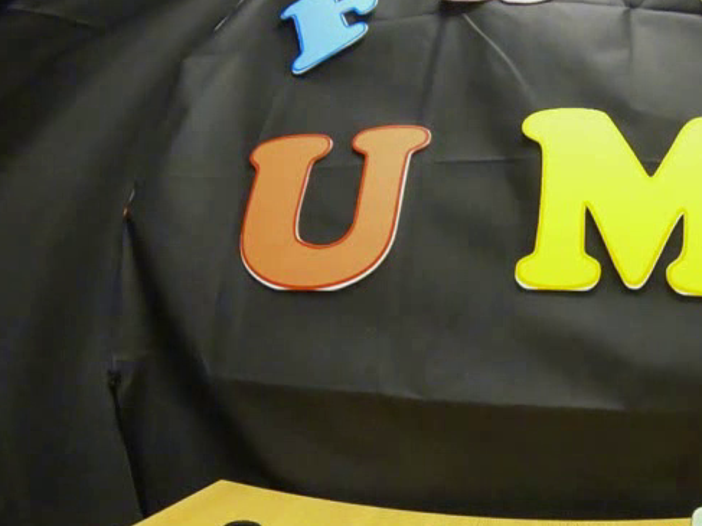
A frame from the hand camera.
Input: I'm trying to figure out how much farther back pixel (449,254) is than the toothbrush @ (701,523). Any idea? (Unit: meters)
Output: 0.423 meters.
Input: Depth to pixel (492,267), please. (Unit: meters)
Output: 0.566 meters.
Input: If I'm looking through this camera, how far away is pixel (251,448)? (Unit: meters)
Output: 0.641 meters.
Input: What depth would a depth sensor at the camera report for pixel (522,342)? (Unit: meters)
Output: 0.521 meters.
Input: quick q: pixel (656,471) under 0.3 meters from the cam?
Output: Nope.
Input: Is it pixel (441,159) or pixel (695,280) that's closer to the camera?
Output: Pixel (695,280).
